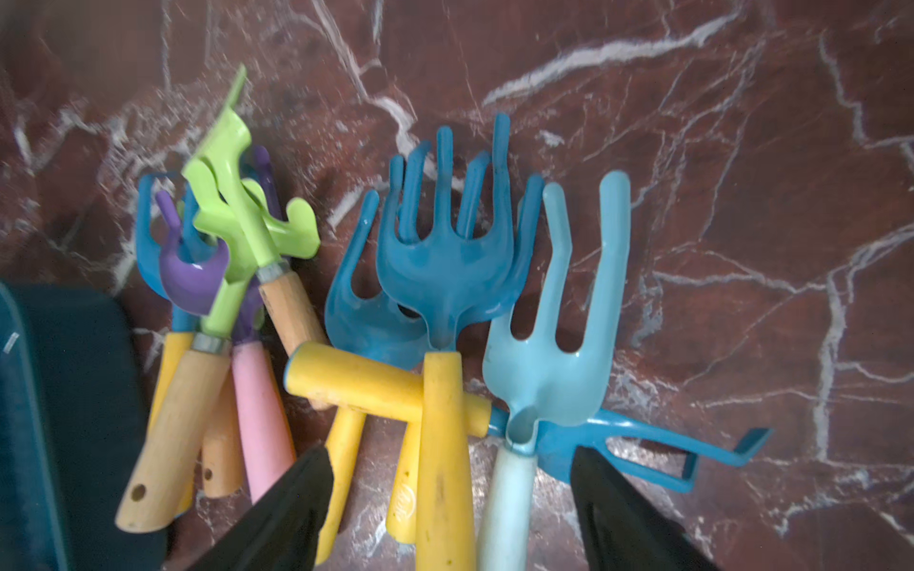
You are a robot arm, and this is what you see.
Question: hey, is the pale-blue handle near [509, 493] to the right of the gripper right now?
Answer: Yes.

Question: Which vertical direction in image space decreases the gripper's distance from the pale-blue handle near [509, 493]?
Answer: down

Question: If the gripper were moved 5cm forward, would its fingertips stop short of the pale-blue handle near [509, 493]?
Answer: No.

